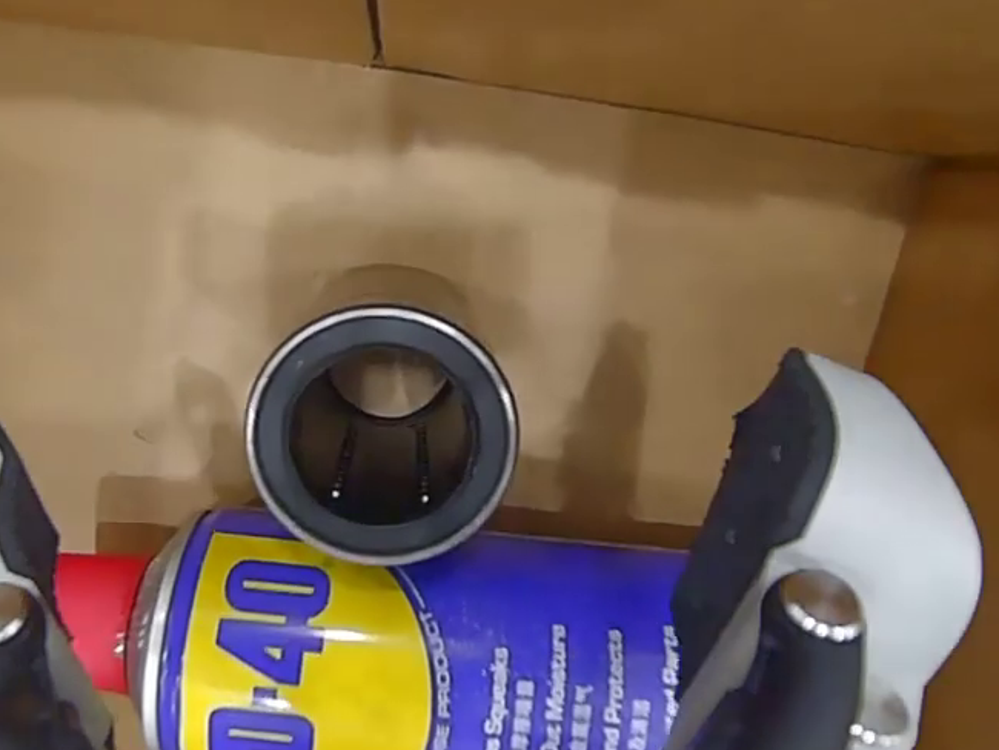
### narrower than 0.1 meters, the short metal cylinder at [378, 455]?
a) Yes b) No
a)

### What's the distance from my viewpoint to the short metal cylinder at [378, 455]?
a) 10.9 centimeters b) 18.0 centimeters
b)

